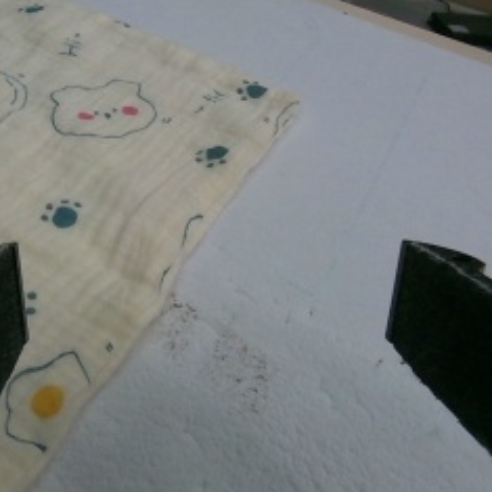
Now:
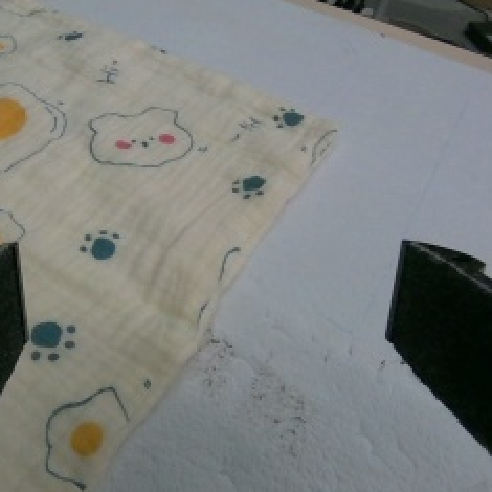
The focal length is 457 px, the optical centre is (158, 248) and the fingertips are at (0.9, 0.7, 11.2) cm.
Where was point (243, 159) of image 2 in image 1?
[206, 130]
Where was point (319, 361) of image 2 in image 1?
[280, 322]
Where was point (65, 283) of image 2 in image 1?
[26, 251]
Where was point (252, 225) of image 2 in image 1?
[215, 193]
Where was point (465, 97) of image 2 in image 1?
[424, 72]
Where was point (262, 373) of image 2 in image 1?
[225, 335]
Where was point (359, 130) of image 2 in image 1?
[318, 102]
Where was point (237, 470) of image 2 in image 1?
[200, 427]
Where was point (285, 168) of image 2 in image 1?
[248, 138]
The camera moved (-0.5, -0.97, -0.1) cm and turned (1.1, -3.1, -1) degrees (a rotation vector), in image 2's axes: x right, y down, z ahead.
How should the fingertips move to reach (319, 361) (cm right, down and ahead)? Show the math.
Match in image 1: (280, 322)
Lens distortion: small
Corrected for the turn = (280, 322) rotated by (-1.1, 3.1, 1) degrees = (306, 335)
Disparity in y = 335 - 361 = -26 px
Pixels from centre = 335 - 248 = 87 px
Depth = (focal length * move down - pixels from centre * move ahead) / disparity = (457 * (-0.97) - 87 * (-0.1)) / (-26) = (-443.29 - (-8.7)) / (-26) = -434.59 / (-26) = 16.7 cm
Right of the camera = (x - centre x) * depth / focal length = (319 - 158) * 16.7 / 457 = 5.9 cm
Down from the camera = (y - centre y) * depth / focal length = (361 - 248) * 16.7 / 457 = 4.1 cm
From the fingertips = (right, down, depth) - fingertips = (5.9, 4.1, 16.7) - (0.9, 0.7, 11.2) = (5.0, 3.4, 5.5) cm
Would closing now pinch that exact spot? no
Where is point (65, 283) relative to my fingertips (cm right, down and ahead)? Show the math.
Match in image 1: (26, 251)
Lens distortion: small
Corrected for the turn = (26, 251) rotated by (-1.1, 3.1, 1) degrees = (52, 258)
Disparity in y = 258 - 283 = -25 px
Pixels from centre = 258 - 248 = 10 px
Depth = (focal length * move down - pixels from centre * move ahead) / disparity = (457 * (-0.97) - 10 * (-0.1)) / (-25) = (-443.29 - (-1)) / (-25) = -442.29 / (-25) = 17.7 cm
Right of the camera = (x - centre x) * depth / focal length = (65 - 158) * 17.7 / 457 = -3.6 cm
Down from the camera = (y - centre y) * depth / focal length = (283 - 248) * 17.7 / 457 = 1.4 cm
From the fingertips = (right, down, depth) - fingertips = (-3.6, 1.4, 17.7) - (0.9, 0.7, 11.2) = (-4.5, 0.7, 6.5) cm
Would closing now pinch that exact spot? no
